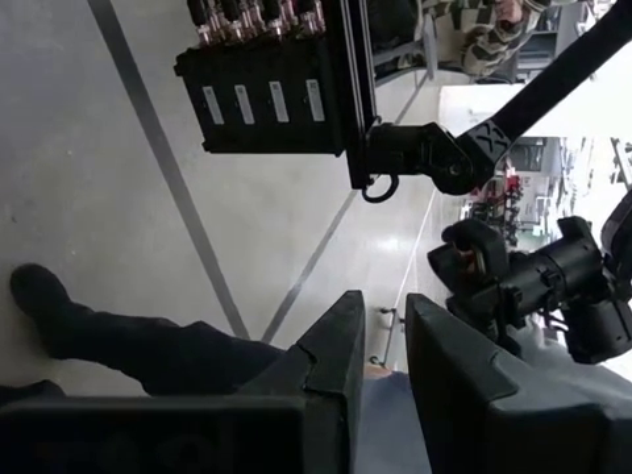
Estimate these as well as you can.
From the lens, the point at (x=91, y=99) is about 116.7 centimetres away.
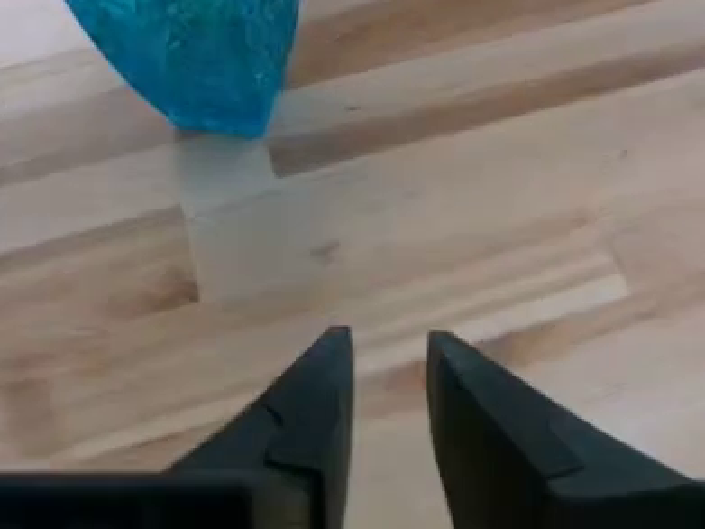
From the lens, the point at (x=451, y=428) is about 9.4 centimetres away.
